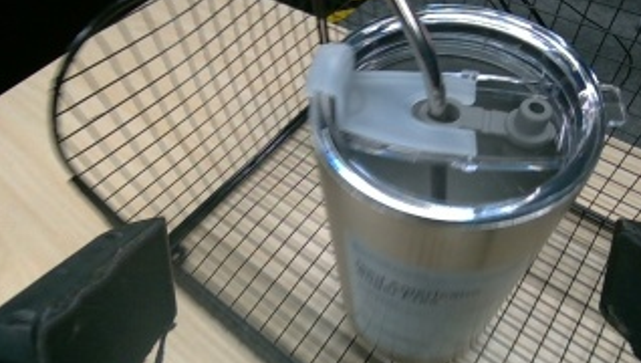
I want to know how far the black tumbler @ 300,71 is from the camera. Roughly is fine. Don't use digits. No black tumbler in view.
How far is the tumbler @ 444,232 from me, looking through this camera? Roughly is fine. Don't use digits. Thirteen centimetres.
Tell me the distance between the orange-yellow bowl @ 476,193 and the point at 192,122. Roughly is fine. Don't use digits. Not in the image.
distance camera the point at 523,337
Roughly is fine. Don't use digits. Twenty-six centimetres.
